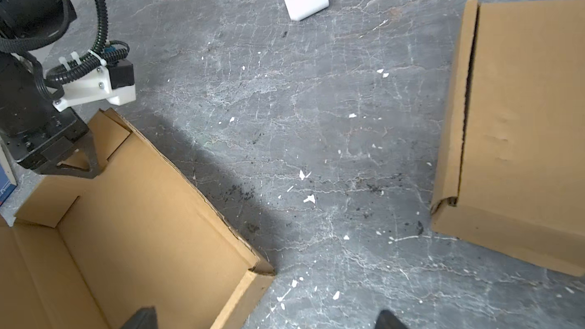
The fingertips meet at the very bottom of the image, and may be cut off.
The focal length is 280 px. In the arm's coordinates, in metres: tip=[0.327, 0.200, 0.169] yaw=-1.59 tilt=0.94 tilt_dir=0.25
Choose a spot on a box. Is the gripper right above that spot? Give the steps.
Box: pixel (555, 187)
Where the gripper would land: (326, 308)
Error right in the image ~ 0.146 m
Error up in the image ~ 0.062 m
Image right, in the arm's axes = (cos(yaw), sin(yaw)) = (cos(-1.59), sin(-1.59)) = (-0.019, -1.000)
Image up, in the arm's axes = (-sin(yaw), cos(yaw)) = (1.000, -0.019)
Move = error right * image right + error up * image up = 0.146 * (-0.019, -1.000) + 0.062 * (1.000, -0.019) = (0.059, -0.147) m
New position = tip + move = (0.327, 0.200) + (0.059, -0.147) = (0.386, 0.053) m
Length of the move = sqrt(0.059**2 + (-0.147)**2) = 0.158 m
Lined up (within 0.02 m)? 0.158 >= 0.02, so no
